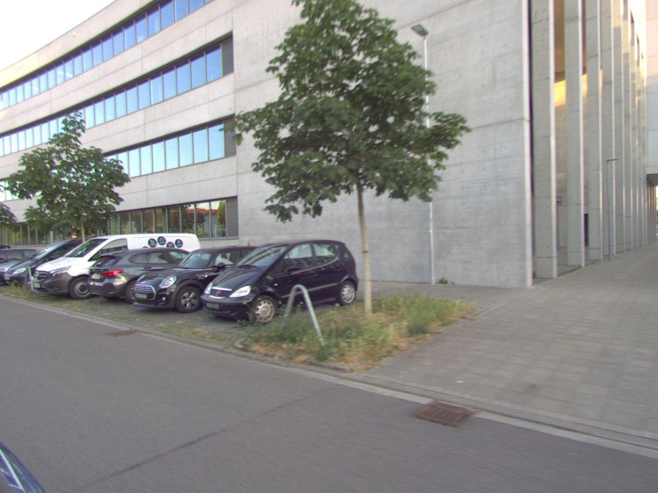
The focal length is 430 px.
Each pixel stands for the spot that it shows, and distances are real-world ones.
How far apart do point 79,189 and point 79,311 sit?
6.20 meters

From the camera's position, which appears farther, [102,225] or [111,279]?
[102,225]

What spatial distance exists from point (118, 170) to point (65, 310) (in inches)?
281

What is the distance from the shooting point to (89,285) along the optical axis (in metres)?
11.5

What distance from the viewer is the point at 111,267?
11.2 metres

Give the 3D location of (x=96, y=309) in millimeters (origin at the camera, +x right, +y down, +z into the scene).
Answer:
(-6272, 1558, 10961)

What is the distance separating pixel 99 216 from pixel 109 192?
924 millimetres

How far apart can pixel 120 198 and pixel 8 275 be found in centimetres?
490

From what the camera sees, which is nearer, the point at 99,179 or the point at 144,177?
the point at 99,179

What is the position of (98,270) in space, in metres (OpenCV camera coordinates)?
(-6.44, 0.60, 11.35)

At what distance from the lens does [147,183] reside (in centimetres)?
2298

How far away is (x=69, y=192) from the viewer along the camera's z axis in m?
15.1

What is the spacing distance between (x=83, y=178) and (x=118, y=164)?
1.48 meters

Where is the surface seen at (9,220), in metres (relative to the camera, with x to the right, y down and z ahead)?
(-19.70, -1.50, 25.42)

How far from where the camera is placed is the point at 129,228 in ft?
90.0

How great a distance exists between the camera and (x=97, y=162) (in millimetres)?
16947

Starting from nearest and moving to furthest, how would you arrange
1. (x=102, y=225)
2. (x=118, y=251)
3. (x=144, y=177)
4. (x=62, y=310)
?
(x=62, y=310)
(x=118, y=251)
(x=102, y=225)
(x=144, y=177)

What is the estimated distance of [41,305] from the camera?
12033mm

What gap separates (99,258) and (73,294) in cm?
156

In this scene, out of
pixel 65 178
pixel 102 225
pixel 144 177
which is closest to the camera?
pixel 65 178

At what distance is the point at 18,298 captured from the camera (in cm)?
1356

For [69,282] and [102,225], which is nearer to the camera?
[69,282]

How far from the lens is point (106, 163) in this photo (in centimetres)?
1554
